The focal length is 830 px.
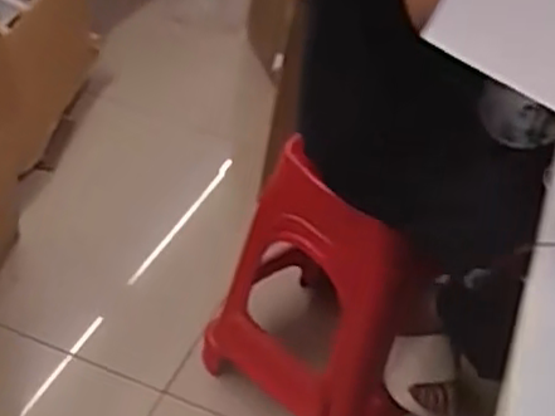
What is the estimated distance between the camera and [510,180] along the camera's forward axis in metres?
1.35

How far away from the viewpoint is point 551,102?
0.56m

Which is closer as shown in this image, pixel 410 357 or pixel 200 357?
pixel 410 357

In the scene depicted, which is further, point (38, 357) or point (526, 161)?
point (38, 357)

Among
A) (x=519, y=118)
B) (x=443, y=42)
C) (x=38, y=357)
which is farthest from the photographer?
(x=38, y=357)

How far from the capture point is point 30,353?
5.419ft

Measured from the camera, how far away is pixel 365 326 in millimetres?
1372

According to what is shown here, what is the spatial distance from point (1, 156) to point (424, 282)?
82.9cm

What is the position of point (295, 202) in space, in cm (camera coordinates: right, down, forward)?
(2.8, -0.7, 132.1)

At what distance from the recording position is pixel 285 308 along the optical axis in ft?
5.91

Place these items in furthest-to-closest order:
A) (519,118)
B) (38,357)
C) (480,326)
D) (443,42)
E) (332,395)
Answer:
1. (38,357)
2. (332,395)
3. (480,326)
4. (519,118)
5. (443,42)

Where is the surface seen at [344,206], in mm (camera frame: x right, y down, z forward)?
(102, -1, 1275)

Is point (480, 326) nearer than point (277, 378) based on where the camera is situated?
Yes

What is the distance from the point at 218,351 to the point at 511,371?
3.352 ft

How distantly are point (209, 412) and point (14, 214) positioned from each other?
1.981 feet

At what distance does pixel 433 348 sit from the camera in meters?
1.34

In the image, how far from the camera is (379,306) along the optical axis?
1.35 m

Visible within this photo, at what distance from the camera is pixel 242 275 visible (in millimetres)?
1452

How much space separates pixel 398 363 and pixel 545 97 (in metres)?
0.88

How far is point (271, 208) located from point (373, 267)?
0.624ft

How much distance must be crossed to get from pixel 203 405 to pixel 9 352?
43.2 centimetres

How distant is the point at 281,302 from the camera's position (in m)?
1.79

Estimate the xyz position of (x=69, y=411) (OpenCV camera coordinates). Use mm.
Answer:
(-416, 409, 1641)
